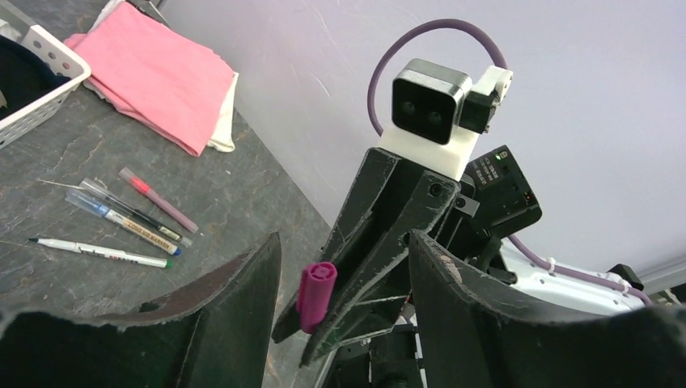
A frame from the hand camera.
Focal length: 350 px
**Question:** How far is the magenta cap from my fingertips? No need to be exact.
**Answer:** 0.02 meters

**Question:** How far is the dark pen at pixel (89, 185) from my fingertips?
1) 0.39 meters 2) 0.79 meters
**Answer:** 1

